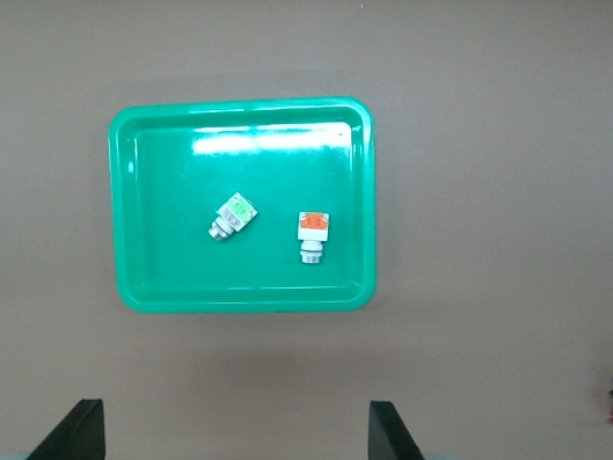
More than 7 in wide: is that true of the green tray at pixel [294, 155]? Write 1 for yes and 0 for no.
1
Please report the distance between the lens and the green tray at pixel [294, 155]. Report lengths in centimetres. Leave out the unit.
58.0
